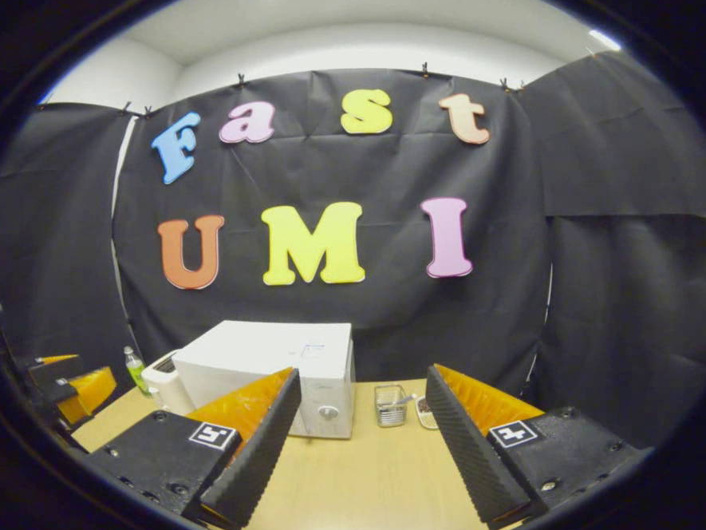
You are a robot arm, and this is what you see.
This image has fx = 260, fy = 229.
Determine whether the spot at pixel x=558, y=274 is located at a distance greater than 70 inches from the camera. nope
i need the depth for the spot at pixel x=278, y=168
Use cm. 84.3 centimetres
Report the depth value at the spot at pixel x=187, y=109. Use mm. 725 millimetres
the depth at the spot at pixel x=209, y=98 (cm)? 74.7 centimetres
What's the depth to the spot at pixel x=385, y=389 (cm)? 60.7 centimetres
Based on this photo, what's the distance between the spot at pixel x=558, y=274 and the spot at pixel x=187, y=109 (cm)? 169.3 centimetres
